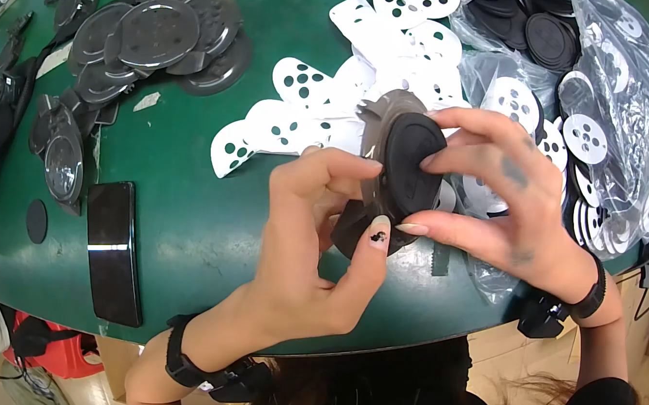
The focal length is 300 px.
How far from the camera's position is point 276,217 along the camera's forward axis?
4.95 inches

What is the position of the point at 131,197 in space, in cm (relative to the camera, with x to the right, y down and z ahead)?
(-19.2, -0.3, 25.2)

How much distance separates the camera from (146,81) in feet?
0.893

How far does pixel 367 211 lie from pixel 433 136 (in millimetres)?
69

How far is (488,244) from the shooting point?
0.501 ft

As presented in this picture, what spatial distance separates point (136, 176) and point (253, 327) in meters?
0.209

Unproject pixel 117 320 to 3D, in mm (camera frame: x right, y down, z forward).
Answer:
(-215, 130, 241)

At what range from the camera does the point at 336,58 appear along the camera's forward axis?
27.0 cm

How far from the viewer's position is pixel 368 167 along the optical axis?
0.394ft

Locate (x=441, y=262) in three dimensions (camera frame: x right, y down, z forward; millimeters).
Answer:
(106, 54, 250)

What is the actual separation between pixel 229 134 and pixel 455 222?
205 millimetres

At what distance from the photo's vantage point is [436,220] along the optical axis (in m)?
0.152

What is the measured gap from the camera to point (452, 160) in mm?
141

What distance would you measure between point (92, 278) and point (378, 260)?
1.002 ft

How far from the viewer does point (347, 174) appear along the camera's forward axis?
119mm

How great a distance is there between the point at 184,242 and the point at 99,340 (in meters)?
0.768

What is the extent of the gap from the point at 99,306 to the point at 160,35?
29.7 cm

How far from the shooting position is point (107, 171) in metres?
0.267
